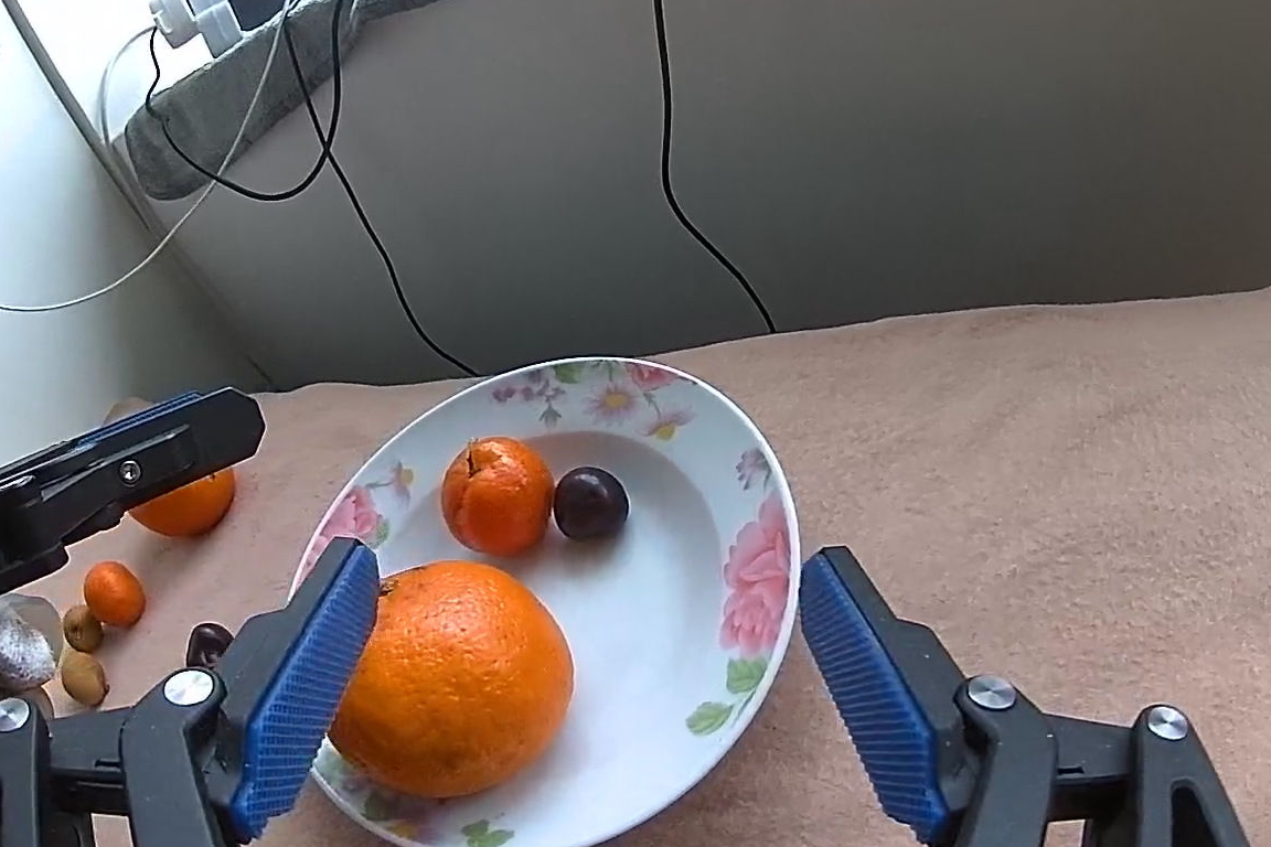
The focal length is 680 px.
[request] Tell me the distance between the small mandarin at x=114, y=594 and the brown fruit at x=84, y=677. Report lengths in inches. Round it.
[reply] 2 in.
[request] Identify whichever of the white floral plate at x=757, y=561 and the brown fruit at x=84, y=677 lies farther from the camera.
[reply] The brown fruit.
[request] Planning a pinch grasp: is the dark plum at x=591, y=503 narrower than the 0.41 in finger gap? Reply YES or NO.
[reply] NO.
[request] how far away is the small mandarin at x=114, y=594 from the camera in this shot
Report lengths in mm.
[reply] 287 mm.
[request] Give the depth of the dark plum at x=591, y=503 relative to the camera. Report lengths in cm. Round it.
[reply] 22 cm.
